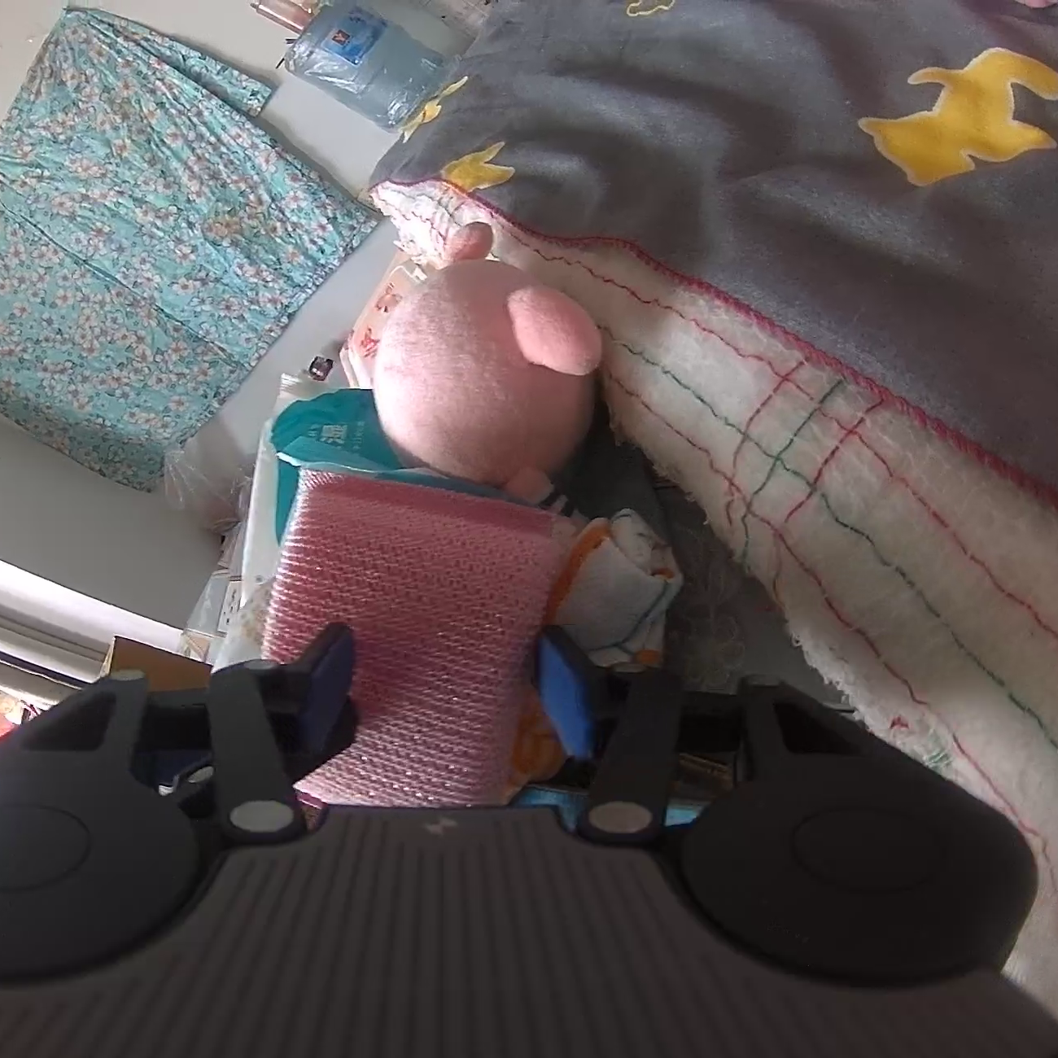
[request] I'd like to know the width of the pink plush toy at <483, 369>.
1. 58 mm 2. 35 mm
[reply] 1. 58 mm
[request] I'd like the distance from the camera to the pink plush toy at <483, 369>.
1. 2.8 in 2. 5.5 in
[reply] 2. 5.5 in
